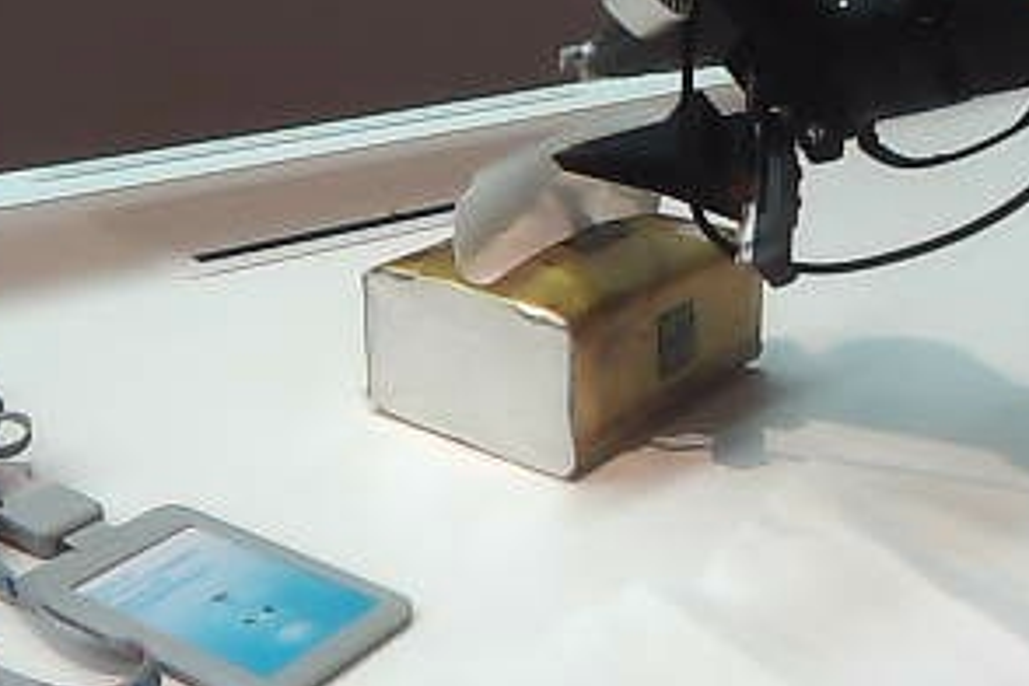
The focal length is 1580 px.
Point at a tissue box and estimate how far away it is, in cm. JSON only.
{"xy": [558, 362], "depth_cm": 54.8}
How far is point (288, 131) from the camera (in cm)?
91.6
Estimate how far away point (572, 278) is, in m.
0.58
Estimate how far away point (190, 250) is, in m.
0.77
